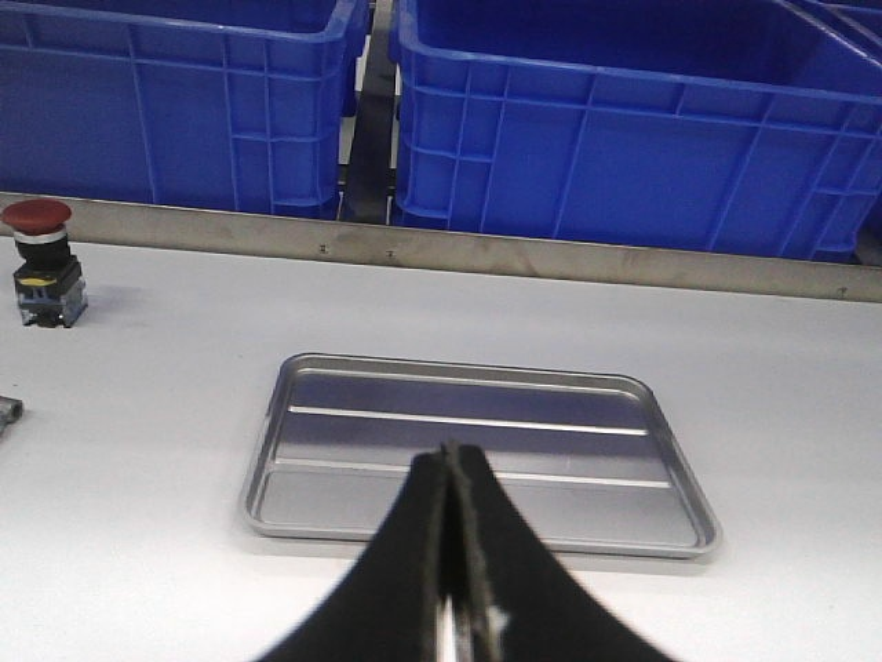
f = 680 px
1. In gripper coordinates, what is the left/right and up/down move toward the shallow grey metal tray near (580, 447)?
right 7.9 cm, down 14.1 cm
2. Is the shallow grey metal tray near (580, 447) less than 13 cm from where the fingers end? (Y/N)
N
